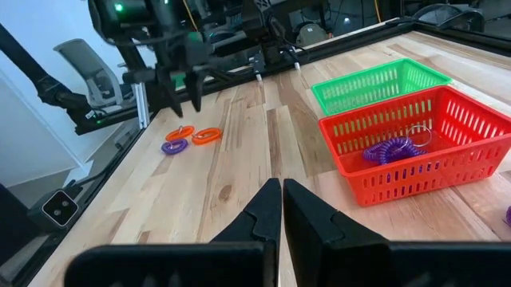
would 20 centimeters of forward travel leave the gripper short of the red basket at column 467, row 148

No

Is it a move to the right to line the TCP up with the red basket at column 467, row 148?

Yes

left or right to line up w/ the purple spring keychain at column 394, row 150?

For the purple spring keychain at column 394, row 150, it's right.

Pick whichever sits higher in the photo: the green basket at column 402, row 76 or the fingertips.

The green basket at column 402, row 76 is higher in the photo.

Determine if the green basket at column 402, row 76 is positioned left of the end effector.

No

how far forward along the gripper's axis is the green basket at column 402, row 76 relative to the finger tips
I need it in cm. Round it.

Something like 31 centimeters.

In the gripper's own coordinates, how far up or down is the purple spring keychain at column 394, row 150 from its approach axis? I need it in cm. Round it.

Move the gripper 5 centimeters down.

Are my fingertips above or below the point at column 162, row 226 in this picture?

In the picture, the fingertips are above the point at column 162, row 226.

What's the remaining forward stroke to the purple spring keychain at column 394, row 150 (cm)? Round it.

17 centimeters from the fingertips.

